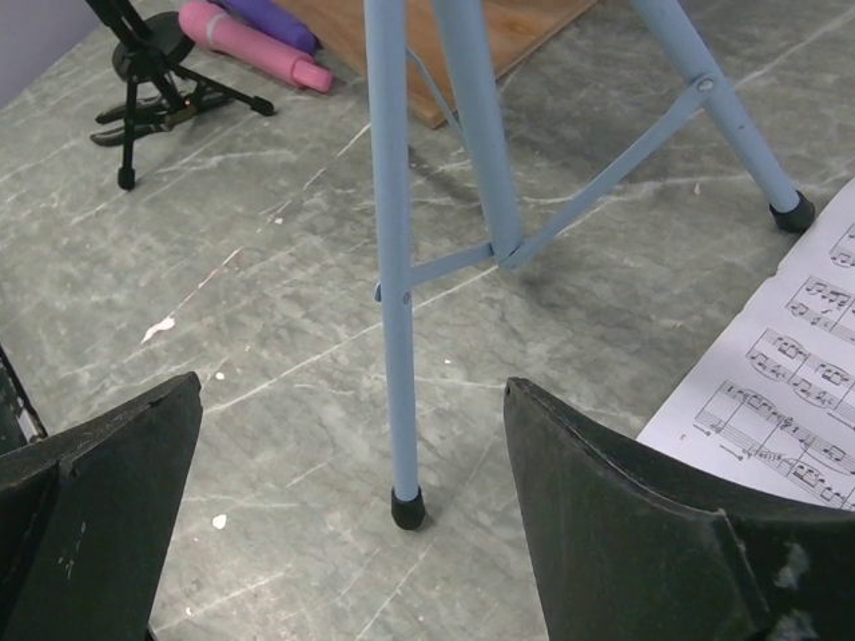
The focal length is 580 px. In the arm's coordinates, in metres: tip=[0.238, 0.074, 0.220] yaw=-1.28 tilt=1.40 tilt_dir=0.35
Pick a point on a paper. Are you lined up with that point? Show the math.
Paper: at (791, 414)
Where the gripper would land if it went straight down: (481, 532)
Offset right in the picture ~ 0.168 m
Offset up in the picture ~ 0.049 m
Picture right, in the arm's axes = (cos(yaw), sin(yaw)) = (cos(-1.28), sin(-1.28)) = (0.287, -0.958)
Picture up, in the arm's axes = (-sin(yaw), cos(yaw)) = (0.958, 0.287)
Move = offset right * picture right + offset up * picture up = 0.168 * (0.287, -0.958) + 0.049 * (0.958, 0.287) = (0.095, -0.147) m
Target = tip + move = (0.238, 0.074) + (0.095, -0.147) = (0.333, -0.073) m
Length of the move = sqrt(0.095**2 + (-0.147)**2) = 0.175 m
Lined up (within 0.02 m)? 0.175 >= 0.02, so no
